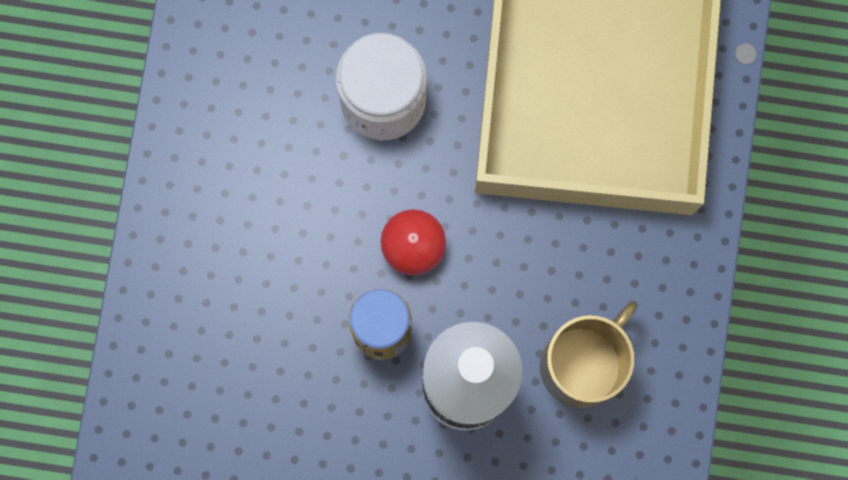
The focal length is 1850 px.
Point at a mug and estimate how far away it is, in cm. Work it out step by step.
Pixel: (588, 359)
Edges: (541, 375), (631, 347)
Apparent span = √((631 − 541)² + (375 − 347)²) = 94 px
Real span ≈ 9.2 cm
Depth = focal length × real span ÷ apparent span = 1850 × 9.2 ÷ 94 = 181.1 cm
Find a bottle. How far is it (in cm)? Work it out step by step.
Pixel: (471, 375)
Edges: (423, 376), (521, 376)
Apparent span = 521 − 423 = 98 px
Real span ≈ 8.7 cm
Depth = focal length × real span ÷ apparent span = 1850 × 8.7 ÷ 98 = 164.2 cm
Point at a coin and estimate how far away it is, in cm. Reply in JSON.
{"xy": [745, 53], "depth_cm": 192.2}
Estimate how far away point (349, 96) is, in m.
1.793
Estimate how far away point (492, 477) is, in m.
1.862
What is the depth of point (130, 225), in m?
1.896
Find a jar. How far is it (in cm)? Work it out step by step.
Pixel: (380, 323)
Edges: (349, 324), (411, 324)
Apparent span = 411 − 349 = 62 px
Real span ≈ 5.9 cm
Depth = focal length × real span ÷ apparent span = 1850 × 5.9 ÷ 62 = 176.0 cm
